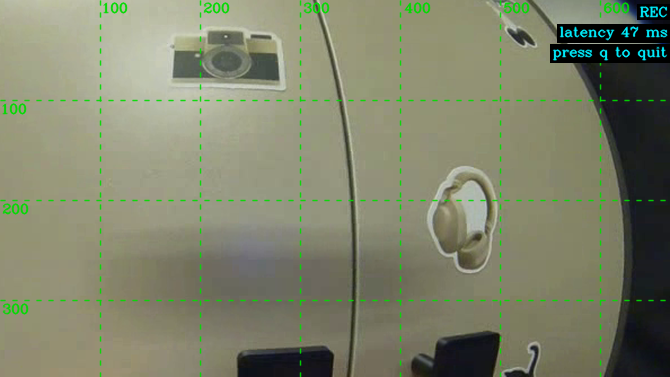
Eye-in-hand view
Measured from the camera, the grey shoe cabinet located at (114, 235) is 114 millimeters away.
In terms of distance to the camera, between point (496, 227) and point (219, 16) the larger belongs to point (496, 227).
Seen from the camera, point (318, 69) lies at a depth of 168 millimeters.
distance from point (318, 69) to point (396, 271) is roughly 110 millimeters
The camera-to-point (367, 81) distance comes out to 176 millimeters.
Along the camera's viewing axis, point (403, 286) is 154 millimeters out.
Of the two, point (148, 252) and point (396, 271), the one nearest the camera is point (148, 252).
